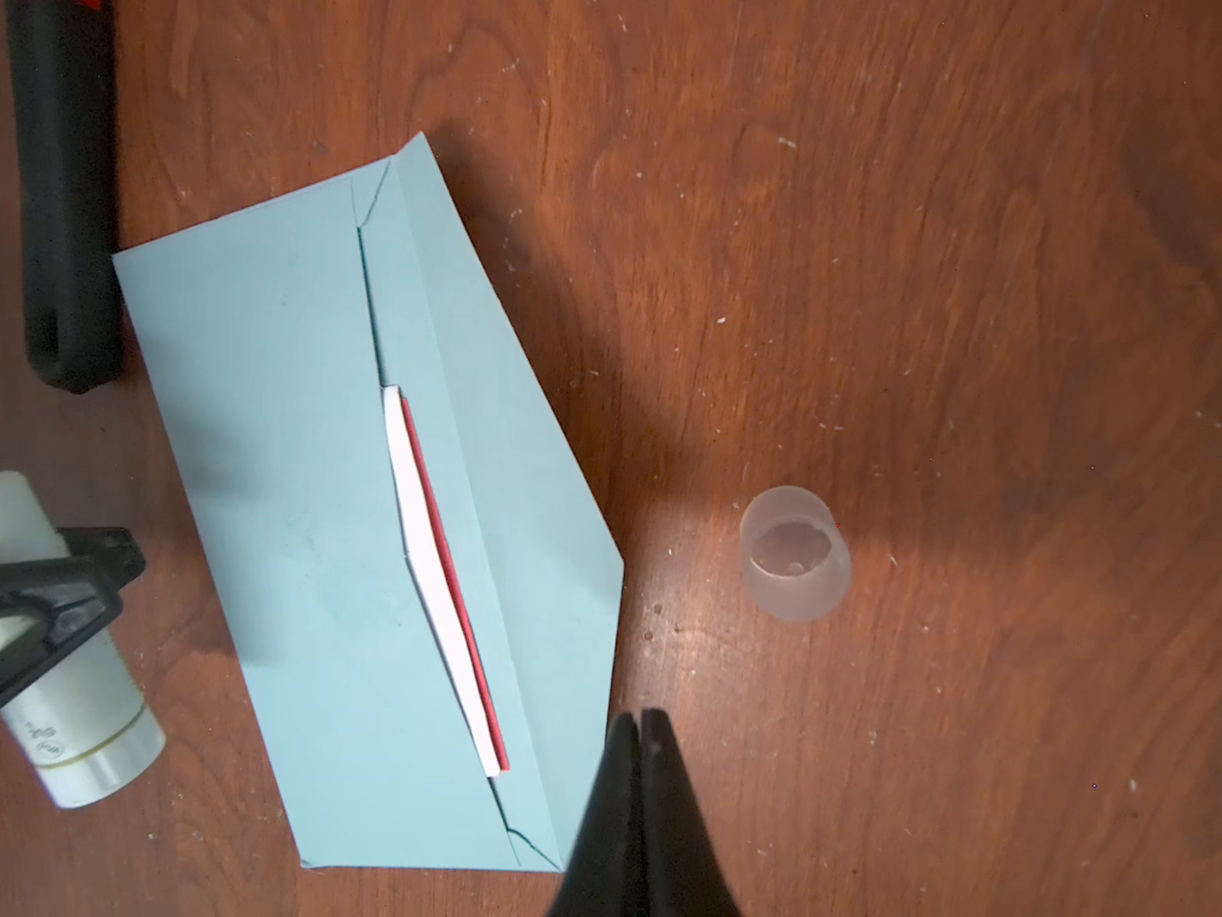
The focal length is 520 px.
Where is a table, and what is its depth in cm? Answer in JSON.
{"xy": [1048, 317], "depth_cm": 12.4}
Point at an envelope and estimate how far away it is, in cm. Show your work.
Location: (283, 516)
Endpoints: (298, 191), (512, 871)
Apparent span = sqrt((512 - 298)^2 + (871 - 191)^2) = 713 px
True span ≈ 22.3 cm
Depth = focal length * true span / apparent span = 520 * 22.3 / 713 = 16.3 cm
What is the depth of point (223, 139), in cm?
15.9
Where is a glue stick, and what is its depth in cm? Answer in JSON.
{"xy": [75, 716], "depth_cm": 14.5}
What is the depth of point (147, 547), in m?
0.19
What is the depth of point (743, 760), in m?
0.16
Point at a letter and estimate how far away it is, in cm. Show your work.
Location: (440, 587)
Endpoints: (382, 389), (491, 777)
Apparent span = sqrt((491 - 382)^2 + (777 - 389)^2) = 403 px
True span ≈ 12.7 cm
Depth = focal length * true span / apparent span = 520 * 12.7 / 403 = 16.4 cm
